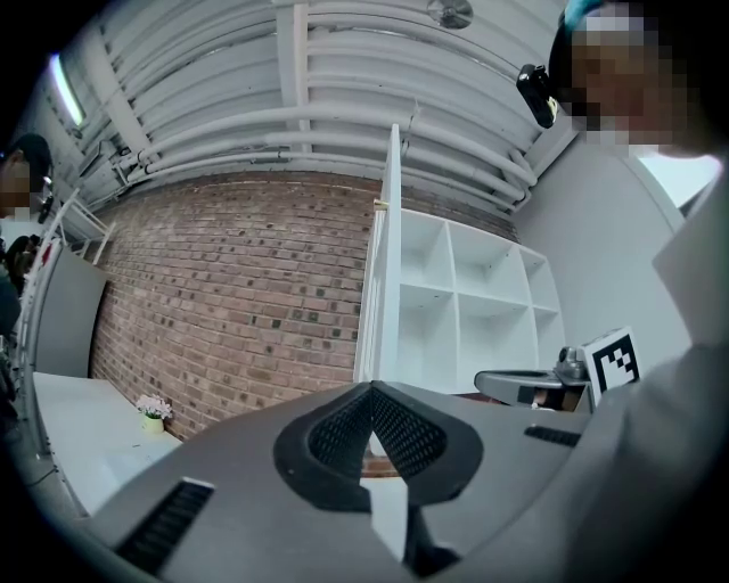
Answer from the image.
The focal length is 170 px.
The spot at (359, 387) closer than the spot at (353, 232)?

yes

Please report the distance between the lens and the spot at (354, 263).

85.4 centimetres

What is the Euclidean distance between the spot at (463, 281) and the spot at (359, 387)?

87.5 centimetres

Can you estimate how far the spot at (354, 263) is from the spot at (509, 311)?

76.8 centimetres

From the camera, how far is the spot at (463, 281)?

81.2 centimetres

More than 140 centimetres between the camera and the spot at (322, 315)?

no

